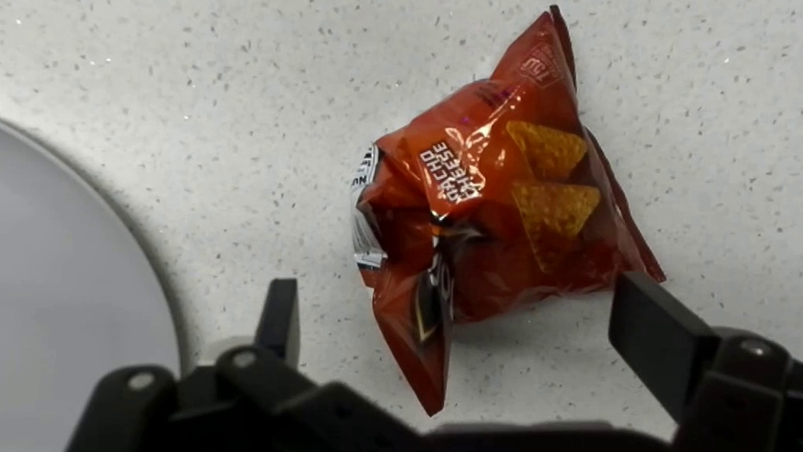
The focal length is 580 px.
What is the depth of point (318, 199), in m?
0.28
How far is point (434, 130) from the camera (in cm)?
23.0
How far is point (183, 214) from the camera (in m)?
0.28
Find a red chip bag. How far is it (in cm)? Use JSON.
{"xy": [509, 192], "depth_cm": 22.4}
